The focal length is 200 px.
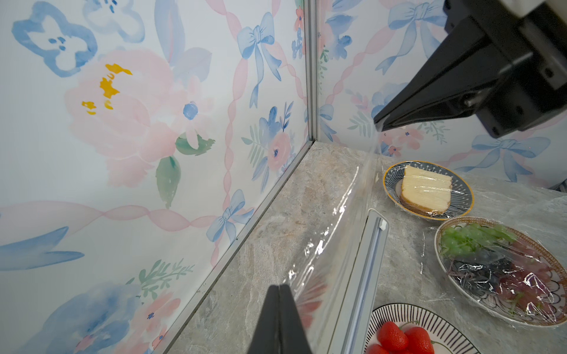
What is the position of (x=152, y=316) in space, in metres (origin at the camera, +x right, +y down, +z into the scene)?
(-0.248, 0.251, 0.389)

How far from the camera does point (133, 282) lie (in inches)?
13.45

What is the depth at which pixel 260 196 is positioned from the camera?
0.635 metres

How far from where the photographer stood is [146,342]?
0.390m

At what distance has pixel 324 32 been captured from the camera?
0.627 meters

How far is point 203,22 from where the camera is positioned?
0.346 metres

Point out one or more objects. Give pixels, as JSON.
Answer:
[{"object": "plastic wrap", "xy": [337, 245]}]

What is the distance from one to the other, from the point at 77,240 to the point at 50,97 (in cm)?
16.9

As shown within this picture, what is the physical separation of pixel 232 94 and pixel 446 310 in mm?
592

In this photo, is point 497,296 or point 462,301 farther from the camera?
point 462,301

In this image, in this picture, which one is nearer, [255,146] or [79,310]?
[79,310]

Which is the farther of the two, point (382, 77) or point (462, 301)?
point (382, 77)

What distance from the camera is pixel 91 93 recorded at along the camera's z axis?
9.67 inches

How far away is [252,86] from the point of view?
0.487 m

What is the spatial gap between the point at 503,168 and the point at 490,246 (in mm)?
360

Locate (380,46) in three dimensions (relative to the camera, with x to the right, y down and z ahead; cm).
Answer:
(29.3, -36.3, 57.5)

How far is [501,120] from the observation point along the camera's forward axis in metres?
0.152

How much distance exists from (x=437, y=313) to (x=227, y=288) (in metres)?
0.428
